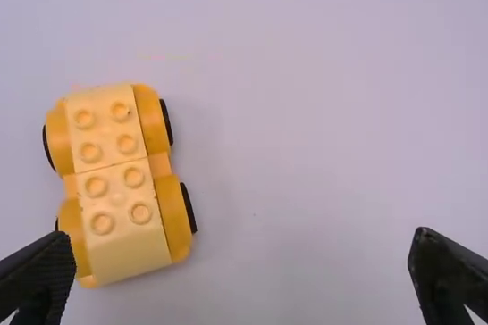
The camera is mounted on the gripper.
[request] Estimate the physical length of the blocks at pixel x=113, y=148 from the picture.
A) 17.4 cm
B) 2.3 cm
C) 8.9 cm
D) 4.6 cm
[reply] C) 8.9 cm
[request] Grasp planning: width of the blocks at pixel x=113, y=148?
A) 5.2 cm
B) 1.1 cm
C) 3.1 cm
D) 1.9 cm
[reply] A) 5.2 cm
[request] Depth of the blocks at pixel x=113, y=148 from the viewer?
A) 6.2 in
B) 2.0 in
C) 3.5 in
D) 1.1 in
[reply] A) 6.2 in
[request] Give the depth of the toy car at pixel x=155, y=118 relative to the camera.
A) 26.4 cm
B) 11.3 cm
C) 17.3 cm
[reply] C) 17.3 cm
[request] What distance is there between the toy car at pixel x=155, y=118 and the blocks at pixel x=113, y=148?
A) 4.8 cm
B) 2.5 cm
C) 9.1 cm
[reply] B) 2.5 cm
